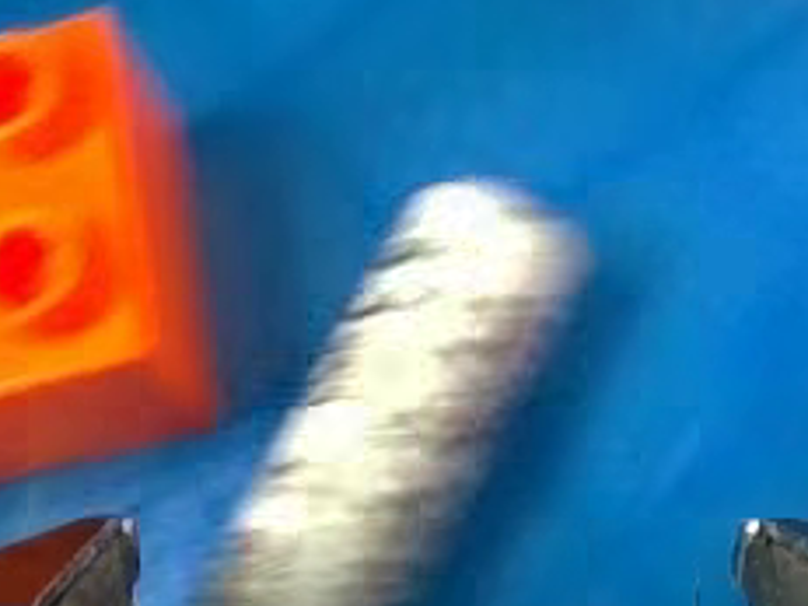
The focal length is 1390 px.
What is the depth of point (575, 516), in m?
0.117
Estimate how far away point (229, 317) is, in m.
0.133
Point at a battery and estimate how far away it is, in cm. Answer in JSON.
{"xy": [372, 471], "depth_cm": 11.3}
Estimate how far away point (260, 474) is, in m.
0.126
